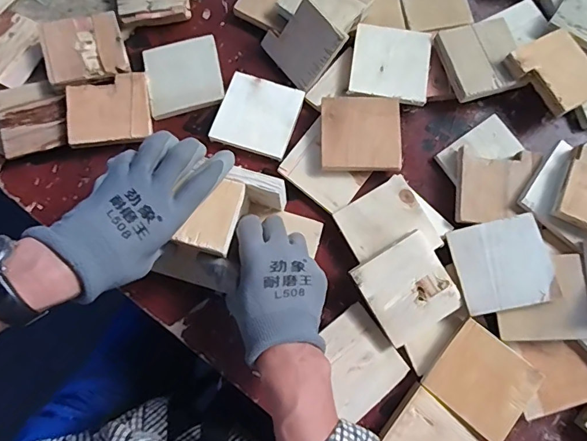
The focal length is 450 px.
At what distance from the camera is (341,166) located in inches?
19.89

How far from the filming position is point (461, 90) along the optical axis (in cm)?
50.9

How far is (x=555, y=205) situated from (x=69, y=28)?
1.935 ft

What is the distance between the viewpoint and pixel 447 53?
20.35 inches

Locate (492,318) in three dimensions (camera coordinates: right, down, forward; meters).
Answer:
(0.207, 0.101, 0.472)

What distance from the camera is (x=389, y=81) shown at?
1.698 feet

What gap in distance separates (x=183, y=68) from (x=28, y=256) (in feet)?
0.978

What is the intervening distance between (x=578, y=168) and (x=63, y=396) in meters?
0.659

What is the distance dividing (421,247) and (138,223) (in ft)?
0.924

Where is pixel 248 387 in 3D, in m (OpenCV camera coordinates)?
(-0.047, 0.174, 0.486)

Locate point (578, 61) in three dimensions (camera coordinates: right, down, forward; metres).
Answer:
(0.333, -0.187, 0.508)

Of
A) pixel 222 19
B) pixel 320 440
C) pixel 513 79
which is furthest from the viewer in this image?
pixel 222 19

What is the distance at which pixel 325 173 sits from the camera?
51.2 centimetres

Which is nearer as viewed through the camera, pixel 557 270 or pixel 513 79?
pixel 557 270

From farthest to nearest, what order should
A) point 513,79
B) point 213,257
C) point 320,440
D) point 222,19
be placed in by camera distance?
1. point 222,19
2. point 513,79
3. point 213,257
4. point 320,440

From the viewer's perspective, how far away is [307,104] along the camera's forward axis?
54.2 cm

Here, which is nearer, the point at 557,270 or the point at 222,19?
the point at 557,270

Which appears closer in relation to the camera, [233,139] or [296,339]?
[296,339]

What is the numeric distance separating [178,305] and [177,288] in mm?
17

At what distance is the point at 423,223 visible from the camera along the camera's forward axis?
49.5 cm

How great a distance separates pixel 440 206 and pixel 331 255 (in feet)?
0.446

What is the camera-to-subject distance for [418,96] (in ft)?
1.673

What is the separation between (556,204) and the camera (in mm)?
467
